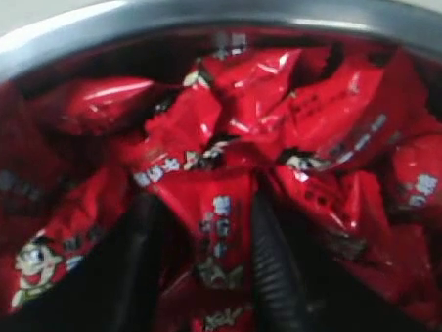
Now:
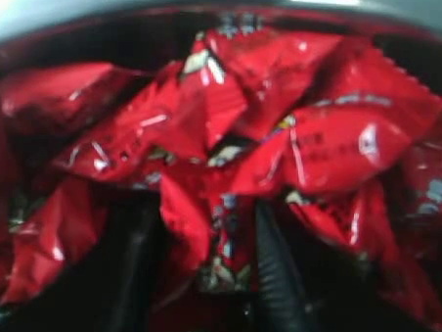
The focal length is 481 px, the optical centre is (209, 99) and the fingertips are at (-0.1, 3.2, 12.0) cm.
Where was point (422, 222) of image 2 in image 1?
[413, 213]
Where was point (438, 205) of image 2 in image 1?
[426, 197]
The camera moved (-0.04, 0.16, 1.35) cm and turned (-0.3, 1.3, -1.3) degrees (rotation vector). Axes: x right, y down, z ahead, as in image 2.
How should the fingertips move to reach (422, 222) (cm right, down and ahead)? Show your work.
In image 1: (413, 213)
Lens distortion: small
With the camera's turn undone = (413, 213) rotated by (0.3, -1.3, 1.3) degrees = (397, 214)
Shift in x = 397 - 422 = -25 px
Pixels from centre = 397 - 209 = 188 px
Depth = (focal length * move right - pixels from centre * move ahead) / shift = (481 * (-0.04) - 188 * 1.35) / (-25) = (-19.24 - 253.8) / (-25) = -273.04 / (-25) = 10.9 cm
Right of the camera = (x - centre x) * depth / focal length = (422 - 209) * 10.9 / 481 = 4.8 cm
Down from the camera = (y - centre y) * depth / focal length = (222 - 99) * 10.9 / 481 = 2.8 cm
Offset = (right, down, depth) - fingertips = (4.8, 2.8, 10.9) - (-0.1, 3.2, 12.0) = (4.9, -0.4, -1.1) cm
Between the fingers? maybe
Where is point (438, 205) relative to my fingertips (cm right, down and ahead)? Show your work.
In image 1: (426, 197)
Lens distortion: small
With the camera's turn undone = (426, 197) rotated by (0.3, -1.3, 1.3) degrees = (411, 198)
Shift in x = 411 - 438 = -27 px
Pixels from centre = 411 - 209 = 202 px
Depth = (focal length * move right - pixels from centre * move ahead) / shift = (481 * (-0.04) - 202 * 1.35) / (-27) = (-19.24 - 272.7) / (-27) = -291.94 / (-27) = 10.8 cm
Right of the camera = (x - centre x) * depth / focal length = (438 - 209) * 10.8 / 481 = 5.1 cm
Down from the camera = (y - centre y) * depth / focal length = (205 - 99) * 10.8 / 481 = 2.4 cm
Offset = (right, down, depth) - fingertips = (5.1, 2.4, 10.8) - (-0.1, 3.2, 12.0) = (5.2, -0.8, -1.2) cm
Between the fingers? no
